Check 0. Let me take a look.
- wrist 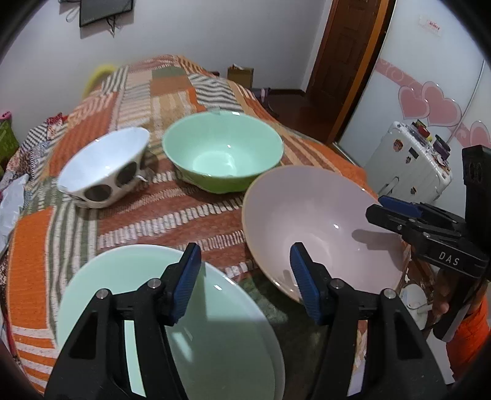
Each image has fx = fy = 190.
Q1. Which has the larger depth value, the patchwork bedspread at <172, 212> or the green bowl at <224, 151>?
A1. the green bowl

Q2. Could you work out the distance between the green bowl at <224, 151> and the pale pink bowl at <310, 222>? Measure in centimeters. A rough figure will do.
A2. 16cm

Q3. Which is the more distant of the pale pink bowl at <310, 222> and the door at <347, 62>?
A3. the door

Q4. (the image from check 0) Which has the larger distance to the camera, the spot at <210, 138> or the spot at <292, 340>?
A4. the spot at <210, 138>

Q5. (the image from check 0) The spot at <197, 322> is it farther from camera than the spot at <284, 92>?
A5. no

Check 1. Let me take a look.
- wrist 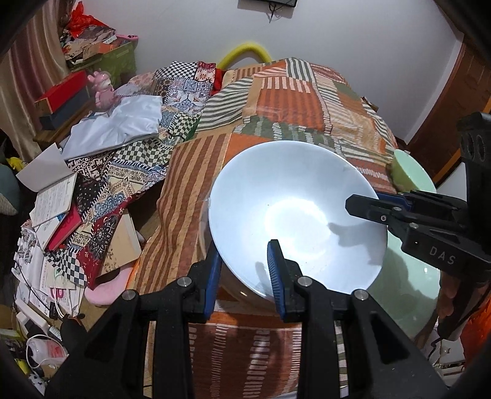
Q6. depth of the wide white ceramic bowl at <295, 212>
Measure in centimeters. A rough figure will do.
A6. 18cm

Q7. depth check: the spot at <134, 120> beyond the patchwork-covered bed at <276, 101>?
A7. yes

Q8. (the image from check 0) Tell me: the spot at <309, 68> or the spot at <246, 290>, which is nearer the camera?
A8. the spot at <246, 290>

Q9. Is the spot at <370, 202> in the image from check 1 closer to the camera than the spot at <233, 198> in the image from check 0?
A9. yes

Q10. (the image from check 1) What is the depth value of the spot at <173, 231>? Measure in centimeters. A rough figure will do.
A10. 20cm

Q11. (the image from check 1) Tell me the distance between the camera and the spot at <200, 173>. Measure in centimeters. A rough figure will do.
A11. 25cm

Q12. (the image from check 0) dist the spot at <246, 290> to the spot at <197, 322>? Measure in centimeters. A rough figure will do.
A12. 5cm

